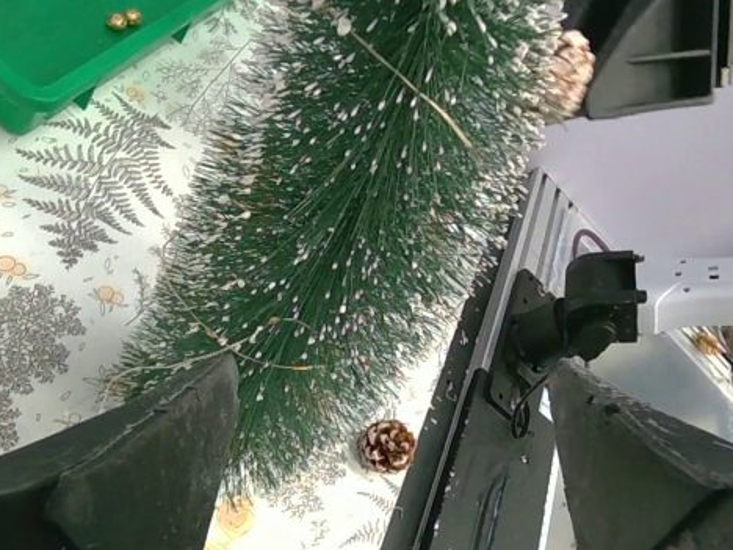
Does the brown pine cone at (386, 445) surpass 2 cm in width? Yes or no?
Yes.
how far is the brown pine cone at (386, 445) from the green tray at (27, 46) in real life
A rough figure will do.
40 cm.
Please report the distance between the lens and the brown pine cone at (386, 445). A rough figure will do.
47 cm.
